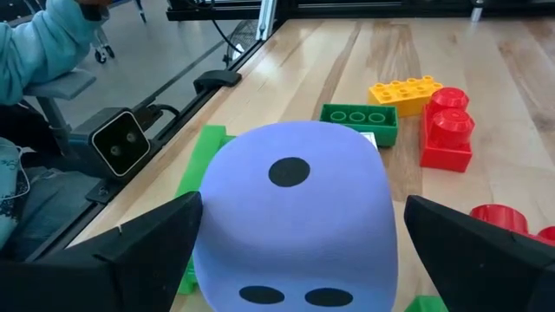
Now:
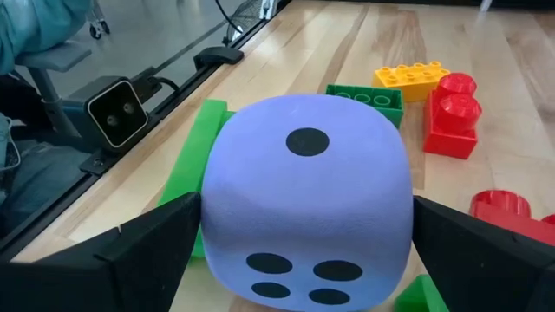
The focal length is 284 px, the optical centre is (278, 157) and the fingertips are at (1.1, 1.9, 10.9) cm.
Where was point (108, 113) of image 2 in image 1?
[112, 144]
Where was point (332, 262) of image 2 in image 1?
[322, 289]
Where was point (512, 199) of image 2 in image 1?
[508, 213]
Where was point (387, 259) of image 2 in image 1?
[375, 283]
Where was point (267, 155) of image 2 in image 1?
[250, 187]
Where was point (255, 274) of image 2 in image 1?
[249, 305]
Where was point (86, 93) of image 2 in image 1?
[90, 126]
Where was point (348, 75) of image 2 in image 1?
[343, 93]
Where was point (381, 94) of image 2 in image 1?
[376, 112]
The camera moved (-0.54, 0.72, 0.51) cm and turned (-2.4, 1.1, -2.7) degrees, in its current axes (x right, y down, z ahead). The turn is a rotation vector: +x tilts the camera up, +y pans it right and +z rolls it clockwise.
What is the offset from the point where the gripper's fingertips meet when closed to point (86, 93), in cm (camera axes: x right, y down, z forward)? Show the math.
In image 1: (90, 126)
Lens distortion: small, but the parallax is too slight for a reliable depth
Estimated depth ≈ 20.7 cm
Right of the camera = (x - centre x) * depth / focal length = (86 - 278) * 20.7 / 284 = -14.0 cm
Down from the camera = (y - centre y) * depth / focal length = (93 - 157) * 20.7 / 284 = -4.7 cm
From the fingertips = (right, down, depth) - fingertips = (-14.0, -4.7, 20.7) - (1.1, 1.9, 10.9) = (-15.1, -6.6, 9.8) cm
Between the fingers? no
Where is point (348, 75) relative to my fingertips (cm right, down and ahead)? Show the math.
In image 1: (343, 93)
Lens distortion: small
Without the rotation = (343, 93) rotated by (2.4, -1.1, 2.7) degrees = (341, 84)
Shift in y = 84 - 75 = 9 px, too small to triangulate
Estimated depth ≈ 30.4 cm
Right of the camera = (x - centre x) * depth / focal length = (348 - 278) * 30.4 / 284 = 7.5 cm
Down from the camera = (y - centre y) * depth / focal length = (75 - 157) * 30.4 / 284 = -8.8 cm
From the fingertips = (right, down, depth) - fingertips = (7.5, -8.8, 30.4) - (1.1, 1.9, 10.9) = (6.4, -10.7, 19.5) cm
Between the fingers? no
